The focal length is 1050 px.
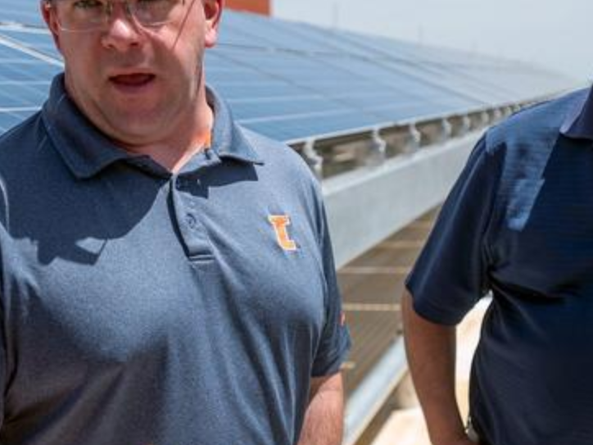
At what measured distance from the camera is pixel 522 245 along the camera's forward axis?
2116mm

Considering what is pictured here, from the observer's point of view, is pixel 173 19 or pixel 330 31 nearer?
pixel 173 19

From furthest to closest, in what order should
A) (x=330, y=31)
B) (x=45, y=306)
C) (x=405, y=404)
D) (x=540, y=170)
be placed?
(x=330, y=31) → (x=405, y=404) → (x=540, y=170) → (x=45, y=306)

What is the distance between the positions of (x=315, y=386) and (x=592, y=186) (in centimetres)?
70

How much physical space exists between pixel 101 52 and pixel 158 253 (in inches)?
13.5

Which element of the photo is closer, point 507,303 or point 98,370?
point 98,370

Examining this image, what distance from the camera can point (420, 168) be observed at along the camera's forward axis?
7894 mm

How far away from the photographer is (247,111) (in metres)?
6.20

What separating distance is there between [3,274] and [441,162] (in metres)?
7.54

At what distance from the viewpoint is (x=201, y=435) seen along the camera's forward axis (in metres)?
1.72

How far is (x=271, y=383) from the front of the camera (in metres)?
1.81

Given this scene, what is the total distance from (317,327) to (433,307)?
0.48m

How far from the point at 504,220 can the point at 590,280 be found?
0.22m

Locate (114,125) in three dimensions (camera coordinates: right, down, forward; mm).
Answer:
(-299, -158, 1786)

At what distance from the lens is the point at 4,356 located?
1620mm

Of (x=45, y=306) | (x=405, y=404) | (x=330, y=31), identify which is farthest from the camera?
(x=330, y=31)

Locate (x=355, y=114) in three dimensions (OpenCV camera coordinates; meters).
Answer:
(0.45, -0.81, 7.94)

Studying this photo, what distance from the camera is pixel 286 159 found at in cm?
207

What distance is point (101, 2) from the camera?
1.77 meters

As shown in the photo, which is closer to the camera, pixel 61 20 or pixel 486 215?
pixel 61 20

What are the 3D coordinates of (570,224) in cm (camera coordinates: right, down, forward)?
(55, 0, 209)

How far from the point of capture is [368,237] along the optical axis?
621 cm

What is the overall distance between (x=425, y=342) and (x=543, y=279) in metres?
0.40
